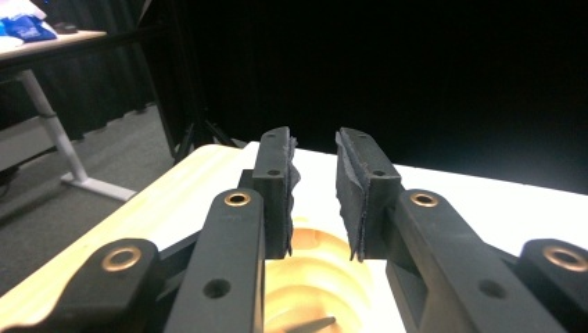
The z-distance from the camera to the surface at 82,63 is 1.9 meters.
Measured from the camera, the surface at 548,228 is 0.3 meters away.
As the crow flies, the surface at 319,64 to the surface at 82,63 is 1.7 meters.
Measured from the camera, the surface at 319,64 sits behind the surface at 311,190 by 0.8 meters.
